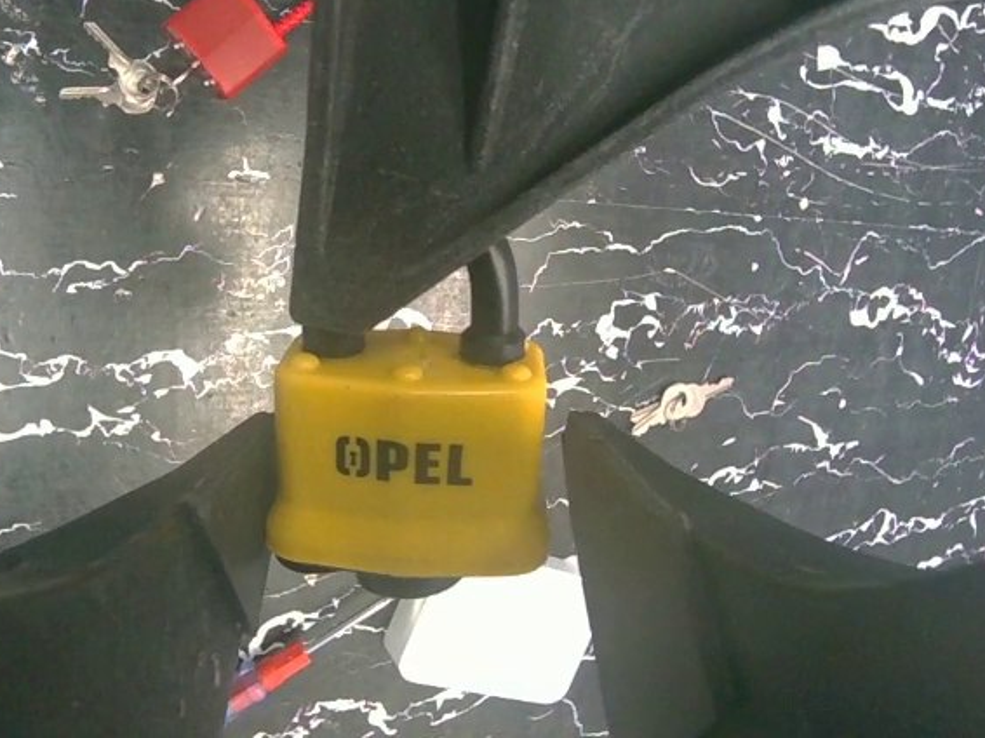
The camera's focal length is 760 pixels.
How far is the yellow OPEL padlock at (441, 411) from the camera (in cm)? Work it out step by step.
Real size ≈ 4.3 cm
Endpoints: (276, 413), (545, 410)
Apparent size = √((545 − 276)² + (413 − 410)²) = 269 px
Distance = focal length × real size ÷ apparent size = 760 × 4.3 ÷ 269 = 12.1 cm
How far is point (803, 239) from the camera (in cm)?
43.3
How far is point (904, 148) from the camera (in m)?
0.455
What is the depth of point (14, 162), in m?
0.267
